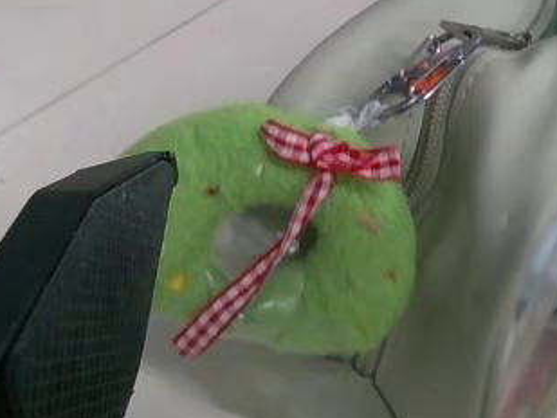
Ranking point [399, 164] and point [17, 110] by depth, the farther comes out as point [17, 110].
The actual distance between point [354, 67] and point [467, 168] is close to 39 millimetres.
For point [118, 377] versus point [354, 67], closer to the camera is point [118, 377].
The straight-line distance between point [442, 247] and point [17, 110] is 285 millimetres.
